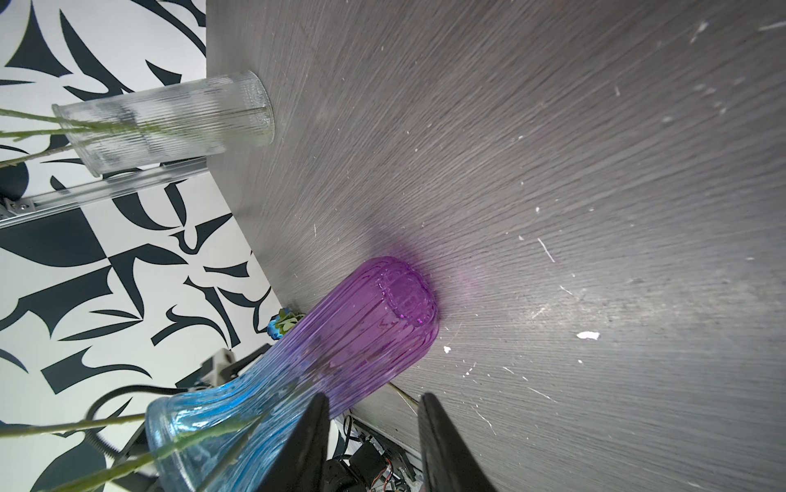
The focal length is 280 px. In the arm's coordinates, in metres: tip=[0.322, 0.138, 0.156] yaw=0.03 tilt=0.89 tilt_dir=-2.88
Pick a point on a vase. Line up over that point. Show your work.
Vase: at (369, 329)
Going straight down, the gripper lands at: (549, 242)
Error right in the image ≈ -0.083 m
Error up in the image ≈ -0.097 m
Image right, in the arm's axes = (cos(yaw), sin(yaw)) = (cos(0.03), sin(0.03)) = (1.000, 0.030)
Image up, in the arm's axes = (-sin(yaw), cos(yaw)) = (-0.030, 1.000)
Move = error right × image right + error up × image up = -0.083 × (1.000, 0.030) + (-0.097) × (-0.030, 1.000) = (-0.080, -0.099) m
Target = tip + move = (0.322, 0.138) + (-0.080, -0.099) = (0.242, 0.039) m
Length of the move = √((-0.080)² + (-0.099)²) = 0.127 m
Lined up already (within 0.02 m)? 0.127 ≥ 0.02, so no
